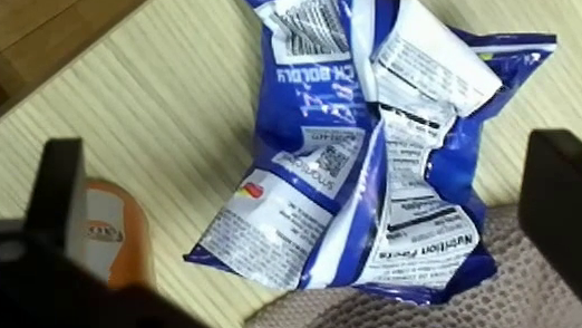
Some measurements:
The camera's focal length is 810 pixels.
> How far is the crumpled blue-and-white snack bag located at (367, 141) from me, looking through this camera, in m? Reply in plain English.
Maybe 0.322 m.
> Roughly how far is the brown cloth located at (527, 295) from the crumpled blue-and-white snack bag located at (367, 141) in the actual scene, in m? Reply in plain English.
Around 0.120 m, point to point.
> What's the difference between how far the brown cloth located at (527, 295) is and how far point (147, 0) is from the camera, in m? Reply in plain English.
The brown cloth located at (527, 295) sits 0.052 m further back.
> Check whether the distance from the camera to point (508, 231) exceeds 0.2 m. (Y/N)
Y
